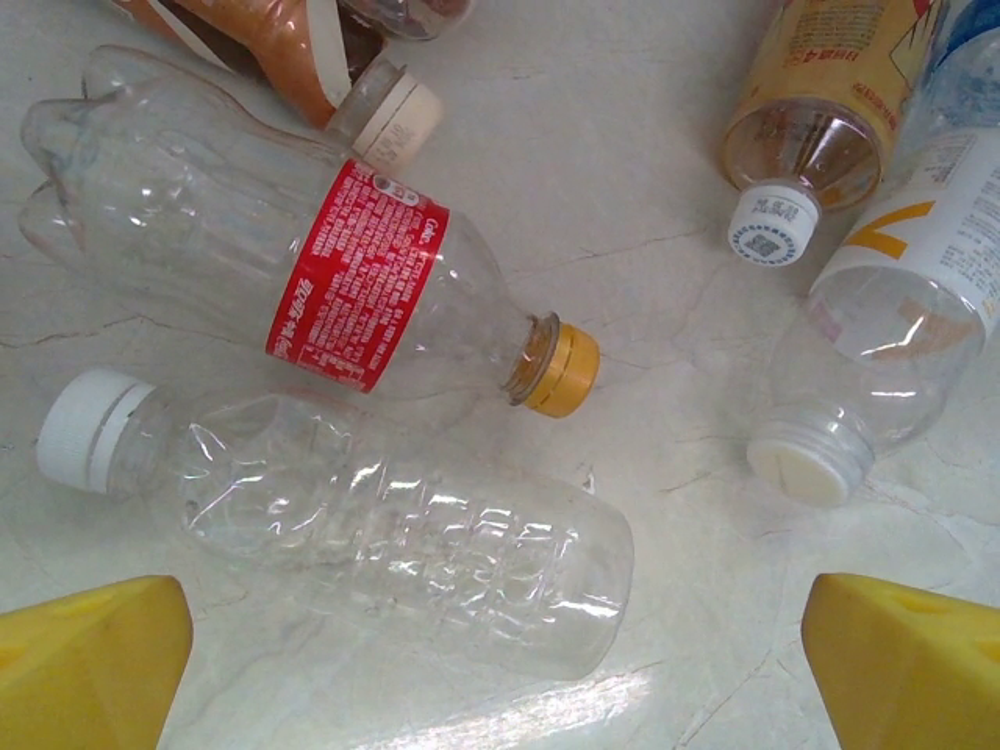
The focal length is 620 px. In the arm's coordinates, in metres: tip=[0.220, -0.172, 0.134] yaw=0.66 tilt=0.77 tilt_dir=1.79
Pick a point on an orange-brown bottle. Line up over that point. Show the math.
Orange-brown bottle: pixel (321, 58)
Spot straight below the gripper: (392, 573)
Gap right in the picture ≈ -0.025 m
Gap up in the picture ≈ 0.151 m
Picture right, in the arm's axes = (cos(yaw), sin(yaw)) = (cos(0.66), sin(0.66)) = (0.790, 0.613)
Picture up, in the arm's axes = (-sin(yaw), cos(yaw)) = (-0.613, 0.790)
Move = gap right · picture right + gap up · picture up = -0.025 · (0.790, 0.613) + 0.151 · (-0.613, 0.790) = (-0.112, 0.104) m
Goal = tip + move = (0.220, -0.172) + (-0.112, 0.104) = (0.108, -0.068) m
Distance to move = √((-0.112)² + 0.104²) = 0.153 m
Lined up before the move (within 0.02 m)? 0.153 ≥ 0.02, so no
